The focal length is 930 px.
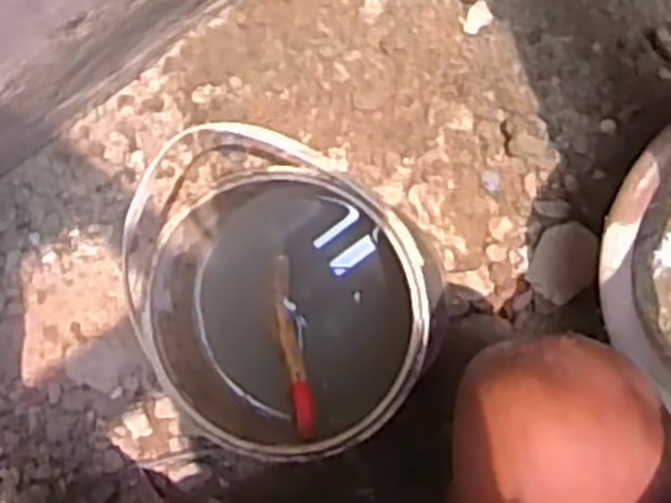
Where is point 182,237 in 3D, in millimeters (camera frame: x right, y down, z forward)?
(-102, -9, 613)

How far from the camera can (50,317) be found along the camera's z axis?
787 mm

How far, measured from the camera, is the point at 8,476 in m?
0.78

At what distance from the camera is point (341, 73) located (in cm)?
77.1

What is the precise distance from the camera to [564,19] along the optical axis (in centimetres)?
76.6

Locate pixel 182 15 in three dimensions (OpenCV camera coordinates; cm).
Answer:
(-12.1, -18.8, 73.2)

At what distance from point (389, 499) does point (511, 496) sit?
1.218ft

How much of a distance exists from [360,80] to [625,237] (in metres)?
0.28

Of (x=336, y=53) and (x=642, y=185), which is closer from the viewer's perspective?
(x=642, y=185)

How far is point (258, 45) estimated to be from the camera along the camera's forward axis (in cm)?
77.3

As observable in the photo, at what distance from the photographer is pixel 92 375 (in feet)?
2.52

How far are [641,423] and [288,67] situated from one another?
45.3 cm

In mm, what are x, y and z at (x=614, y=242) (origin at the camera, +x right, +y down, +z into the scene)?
(176, -6, 593)

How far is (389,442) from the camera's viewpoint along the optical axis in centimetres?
77.6

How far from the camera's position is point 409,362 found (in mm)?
559

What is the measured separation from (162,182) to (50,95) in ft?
0.44

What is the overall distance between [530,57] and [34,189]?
0.43 metres

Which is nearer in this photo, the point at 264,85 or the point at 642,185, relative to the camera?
the point at 642,185

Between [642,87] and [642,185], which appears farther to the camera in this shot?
[642,87]

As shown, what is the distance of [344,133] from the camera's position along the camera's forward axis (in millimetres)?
769

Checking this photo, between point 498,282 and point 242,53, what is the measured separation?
0.932 feet
